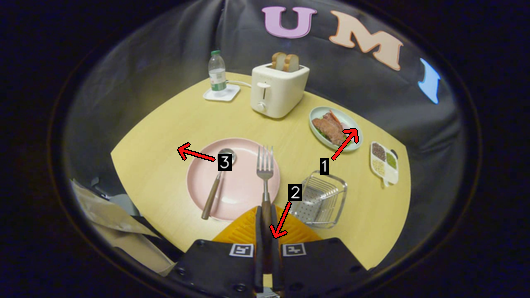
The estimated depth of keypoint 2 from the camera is 0.08 m.
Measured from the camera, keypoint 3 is 0.34 m away.
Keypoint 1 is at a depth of 0.42 m.
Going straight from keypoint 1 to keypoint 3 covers 0.59 m.
